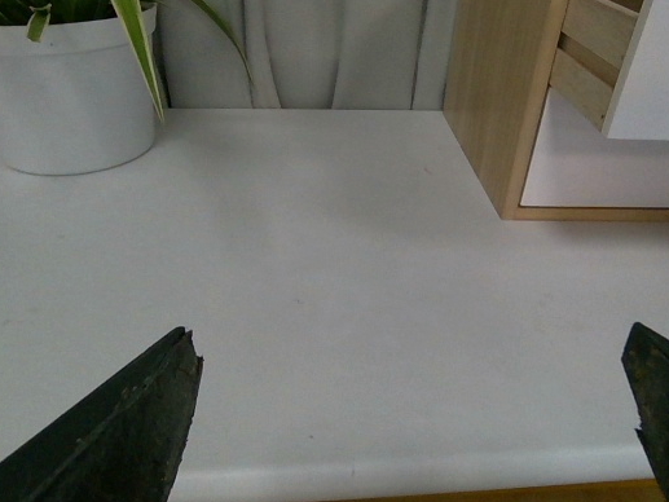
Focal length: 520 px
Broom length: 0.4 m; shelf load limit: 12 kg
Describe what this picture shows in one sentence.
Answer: A white surface seen between two dark, worn gripper fingers, with a potted plant at the back left, a wooden unit with an open drawer at the back right, and a pale curtain behind.
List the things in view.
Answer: White surface, potted plant, wooden drawer unit, pale curtain, dark gripper fingers
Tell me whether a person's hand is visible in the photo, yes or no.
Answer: No, there is no person's hand in view.
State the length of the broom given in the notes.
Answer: 0.4 m
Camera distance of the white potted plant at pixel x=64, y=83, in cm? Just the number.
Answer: 43.9
